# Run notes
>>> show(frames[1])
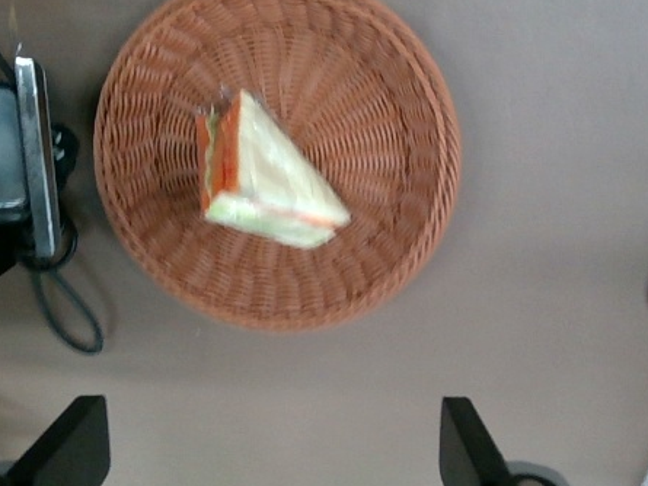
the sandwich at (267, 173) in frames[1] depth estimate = 0.403 m.
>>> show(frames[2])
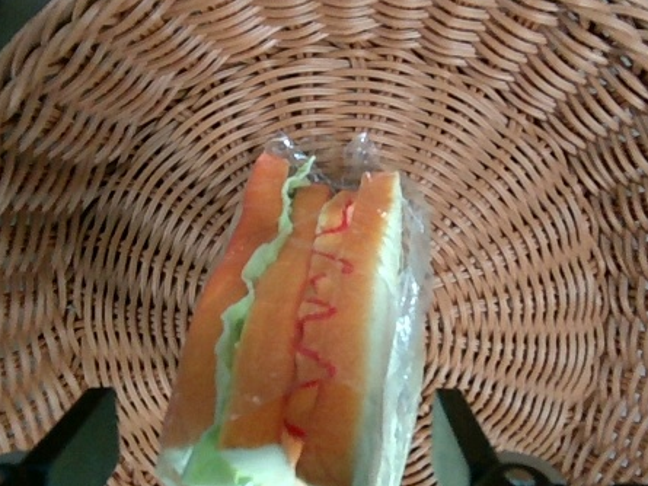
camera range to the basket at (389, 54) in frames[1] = 0.424 m.
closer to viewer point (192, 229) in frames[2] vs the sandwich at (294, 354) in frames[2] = The sandwich at (294, 354) in frames[2].
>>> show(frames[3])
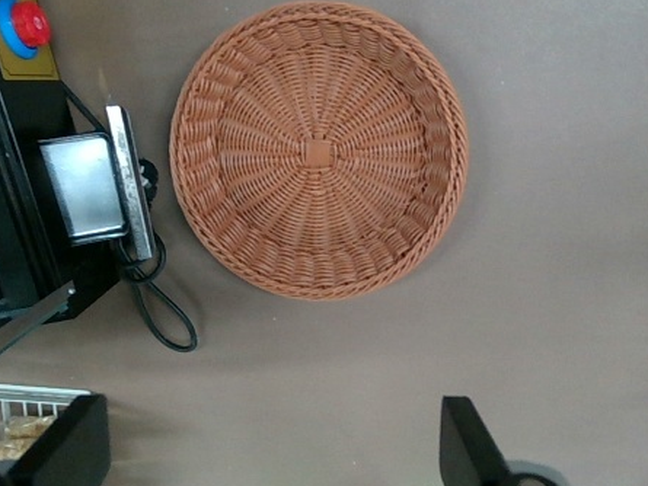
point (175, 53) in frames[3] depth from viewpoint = 0.580 m.
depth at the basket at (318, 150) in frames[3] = 0.584 m.
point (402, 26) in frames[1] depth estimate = 0.402 m.
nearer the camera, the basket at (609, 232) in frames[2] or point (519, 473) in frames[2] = Point (519, 473) in frames[2].
